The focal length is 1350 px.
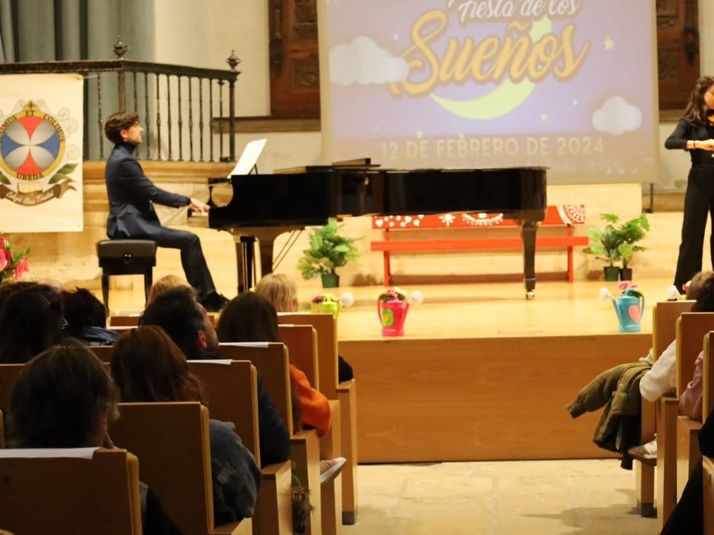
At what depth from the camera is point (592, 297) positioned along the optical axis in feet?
27.4

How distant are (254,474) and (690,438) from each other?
1308mm

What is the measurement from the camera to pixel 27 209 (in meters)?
9.90

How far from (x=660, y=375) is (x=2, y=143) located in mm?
6898

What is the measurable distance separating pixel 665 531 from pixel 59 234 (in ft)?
24.1

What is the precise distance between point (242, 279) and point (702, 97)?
281cm

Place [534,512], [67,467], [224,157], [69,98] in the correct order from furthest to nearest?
[224,157]
[69,98]
[534,512]
[67,467]

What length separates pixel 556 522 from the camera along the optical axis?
4.52 metres

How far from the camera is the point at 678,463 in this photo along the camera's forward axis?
3.82 metres

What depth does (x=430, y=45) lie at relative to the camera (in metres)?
11.5

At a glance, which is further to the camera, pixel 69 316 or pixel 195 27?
pixel 195 27

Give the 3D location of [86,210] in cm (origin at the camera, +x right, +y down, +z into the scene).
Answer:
(-203, -43, 1028)

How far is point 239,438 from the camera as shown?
2.93 meters

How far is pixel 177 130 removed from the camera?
40.6 ft

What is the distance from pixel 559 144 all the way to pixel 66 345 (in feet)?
30.5

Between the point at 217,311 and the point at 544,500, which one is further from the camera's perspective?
the point at 217,311

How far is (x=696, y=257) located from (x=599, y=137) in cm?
369

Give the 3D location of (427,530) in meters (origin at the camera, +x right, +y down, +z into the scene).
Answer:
(0.23, 0.87, 4.48)

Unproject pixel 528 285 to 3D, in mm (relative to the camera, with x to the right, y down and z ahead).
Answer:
(1068, 112, 8395)

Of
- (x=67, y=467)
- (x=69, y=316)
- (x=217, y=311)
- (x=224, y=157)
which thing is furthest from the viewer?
(x=224, y=157)

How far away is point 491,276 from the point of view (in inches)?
390

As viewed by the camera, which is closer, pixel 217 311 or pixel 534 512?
pixel 534 512

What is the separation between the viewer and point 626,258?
377 inches
